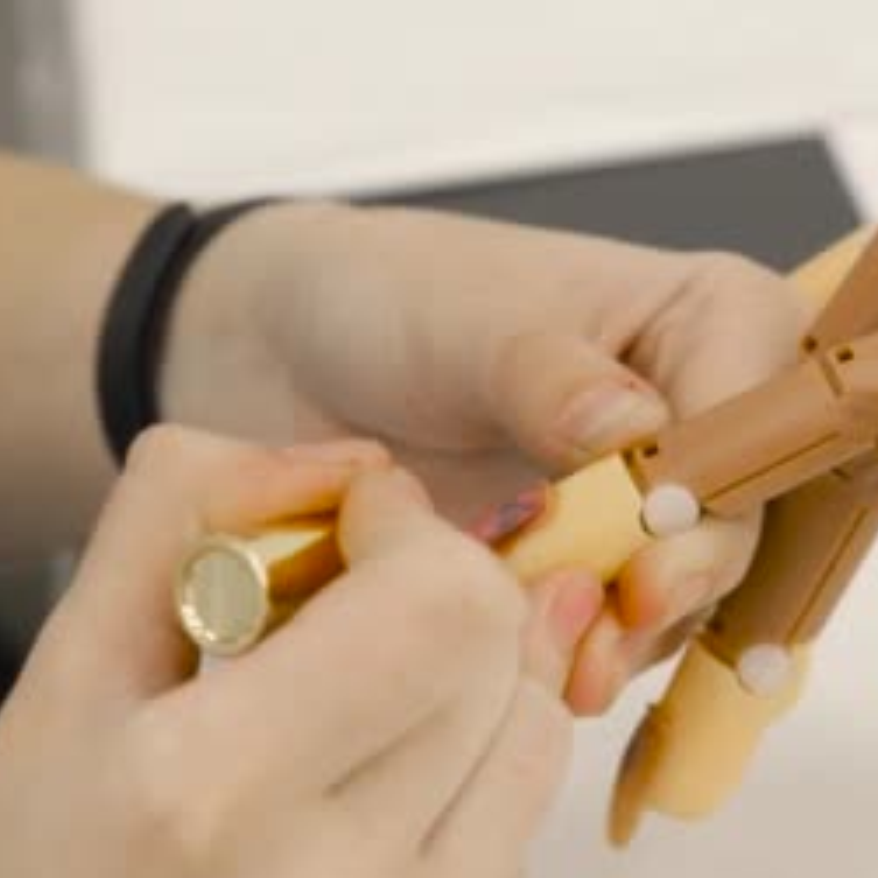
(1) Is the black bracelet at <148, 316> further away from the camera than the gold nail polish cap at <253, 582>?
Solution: Yes.
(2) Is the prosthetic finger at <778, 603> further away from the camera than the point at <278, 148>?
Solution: No.
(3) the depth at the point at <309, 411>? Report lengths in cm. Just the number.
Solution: 89.3
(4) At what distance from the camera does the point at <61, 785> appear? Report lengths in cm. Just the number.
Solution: 66.1
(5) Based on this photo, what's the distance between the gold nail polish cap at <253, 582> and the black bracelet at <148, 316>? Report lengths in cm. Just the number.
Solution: 25.0
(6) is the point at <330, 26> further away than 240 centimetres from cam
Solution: No.
